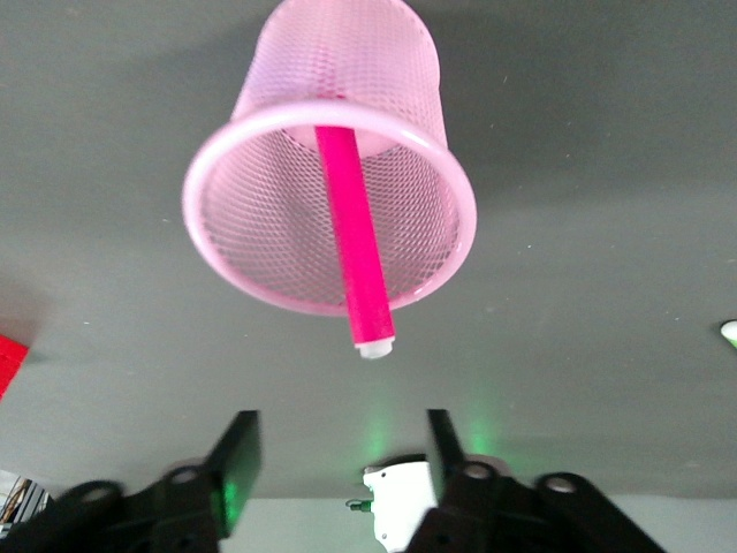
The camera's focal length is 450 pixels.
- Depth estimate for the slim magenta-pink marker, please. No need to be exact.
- 15 cm.
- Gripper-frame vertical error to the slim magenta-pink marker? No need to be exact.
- 7 cm up.
